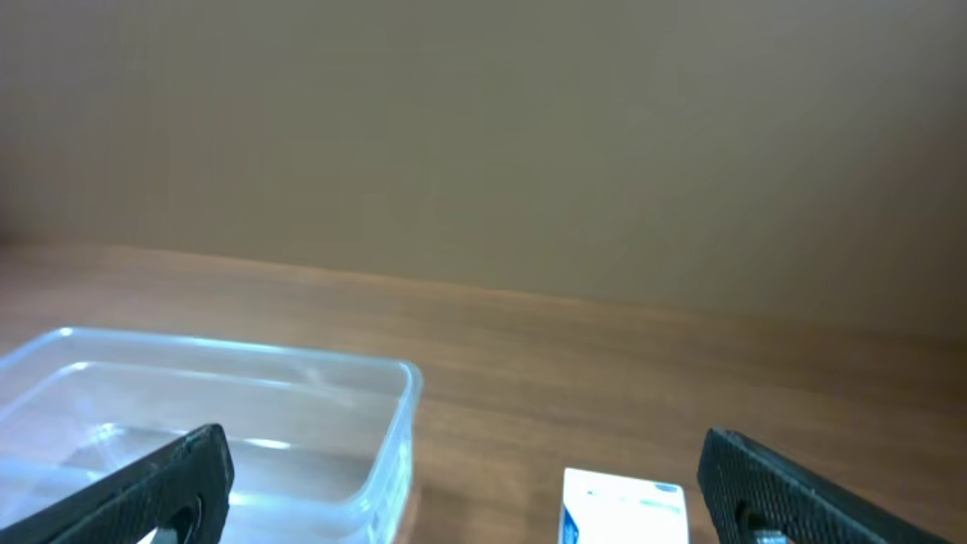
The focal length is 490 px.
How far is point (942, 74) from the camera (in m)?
0.449
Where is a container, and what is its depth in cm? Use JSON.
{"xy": [106, 390], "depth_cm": 41.8}
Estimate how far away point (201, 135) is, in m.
0.647
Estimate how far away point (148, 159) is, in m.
0.684
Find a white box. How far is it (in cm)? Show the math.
Location: (620, 511)
Opposite edges: (562, 506), (685, 506)
Apparent size = 685 − 562 = 123 px
True size ≈ 8.1 cm
Depth = focal length × true size / apparent size = 490 × 8.1 / 123 = 32.3 cm
